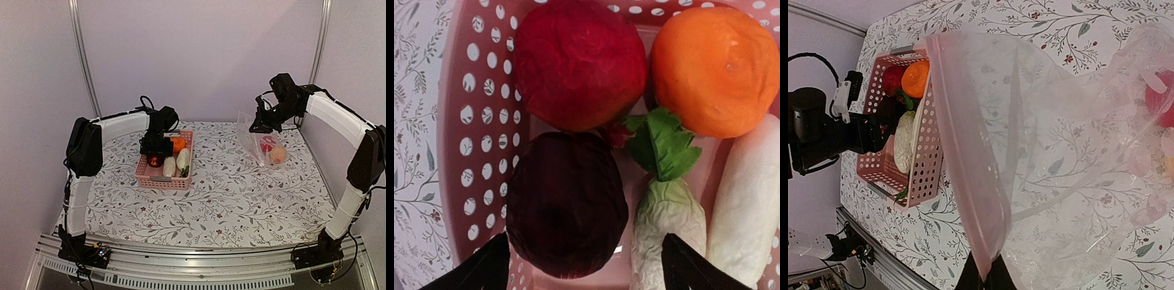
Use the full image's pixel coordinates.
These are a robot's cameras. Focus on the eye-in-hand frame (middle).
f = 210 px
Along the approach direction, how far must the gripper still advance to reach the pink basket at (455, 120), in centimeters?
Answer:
1.0 centimeters
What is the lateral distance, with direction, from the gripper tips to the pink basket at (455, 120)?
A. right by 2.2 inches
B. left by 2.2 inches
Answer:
B
